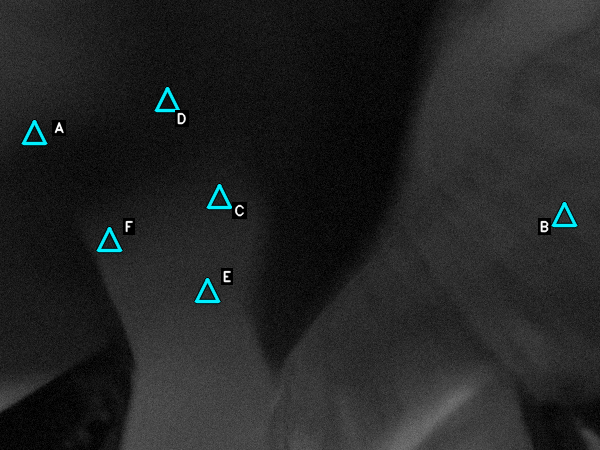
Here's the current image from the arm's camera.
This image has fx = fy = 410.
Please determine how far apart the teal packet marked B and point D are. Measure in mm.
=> 82
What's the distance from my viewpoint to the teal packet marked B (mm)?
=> 76
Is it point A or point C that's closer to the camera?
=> point A
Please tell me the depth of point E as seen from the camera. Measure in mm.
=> 106
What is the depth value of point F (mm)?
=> 90
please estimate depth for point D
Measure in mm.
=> 84
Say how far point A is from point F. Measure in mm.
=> 26
